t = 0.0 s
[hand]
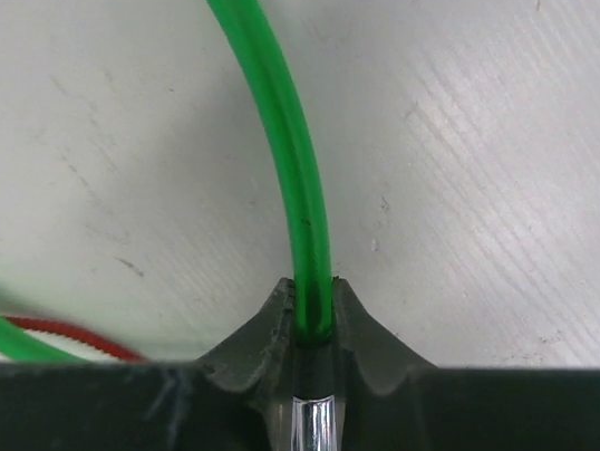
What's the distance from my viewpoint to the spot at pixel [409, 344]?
Roughly 170 mm.

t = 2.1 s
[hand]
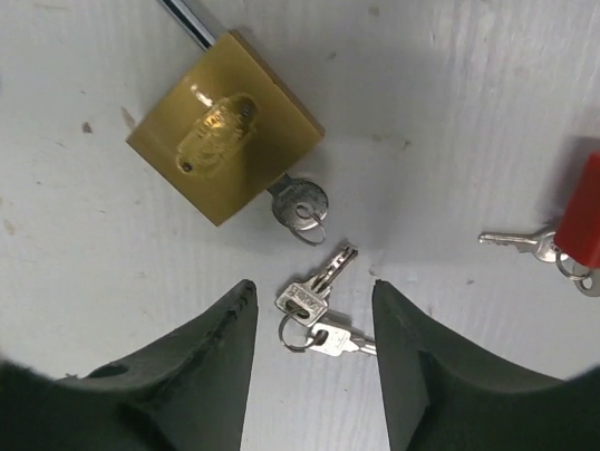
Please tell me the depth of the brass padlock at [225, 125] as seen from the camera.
I'd estimate 126 mm.

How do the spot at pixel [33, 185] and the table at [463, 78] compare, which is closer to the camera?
The table at [463, 78], it seems.

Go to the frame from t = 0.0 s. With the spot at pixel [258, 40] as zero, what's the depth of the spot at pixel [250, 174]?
By about 35 mm.

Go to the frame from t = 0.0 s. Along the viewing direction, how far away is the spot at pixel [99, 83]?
Depth: 156 mm.

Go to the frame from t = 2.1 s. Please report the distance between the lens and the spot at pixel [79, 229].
Roughly 172 mm.

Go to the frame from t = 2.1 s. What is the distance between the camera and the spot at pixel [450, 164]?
About 139 mm from the camera.

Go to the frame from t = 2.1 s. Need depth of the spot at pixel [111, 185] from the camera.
It's 160 mm away.

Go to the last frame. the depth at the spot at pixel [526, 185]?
Looks like 139 mm.

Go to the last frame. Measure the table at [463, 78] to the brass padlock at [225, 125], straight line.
About 71 mm apart.

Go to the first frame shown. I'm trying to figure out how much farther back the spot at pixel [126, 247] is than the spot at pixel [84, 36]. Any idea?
Roughly 23 mm.

